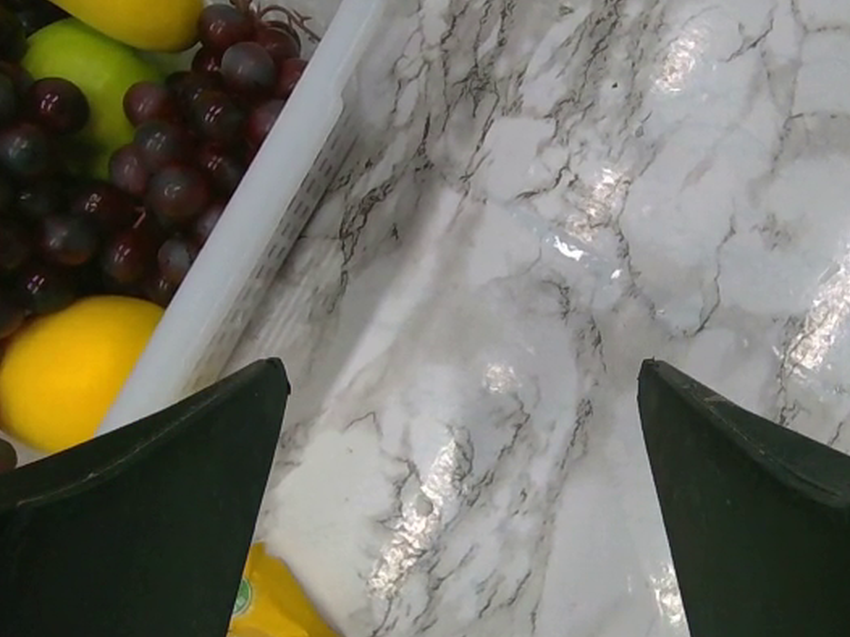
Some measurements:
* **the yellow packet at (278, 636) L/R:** Left.
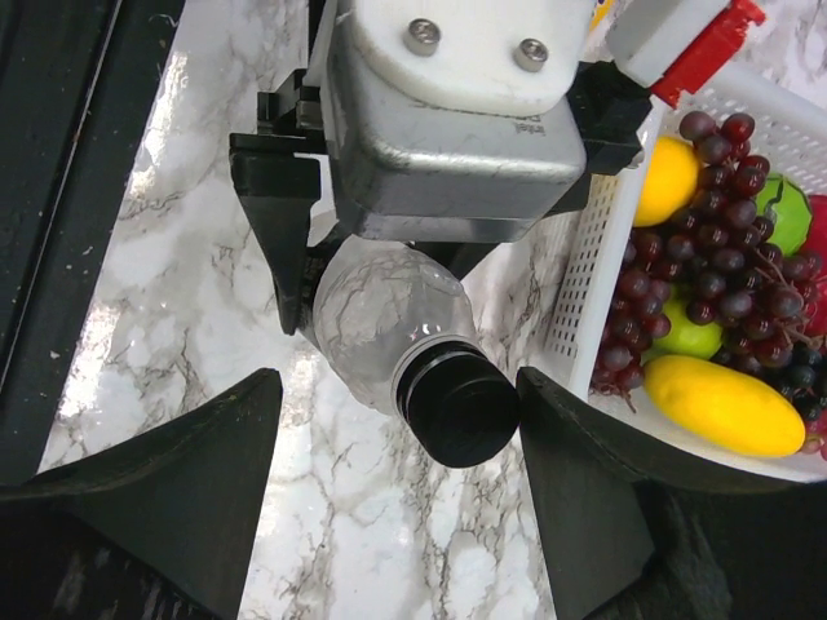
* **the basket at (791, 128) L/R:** Right.
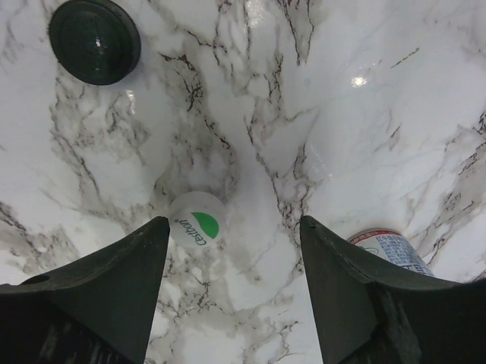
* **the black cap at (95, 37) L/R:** Left.
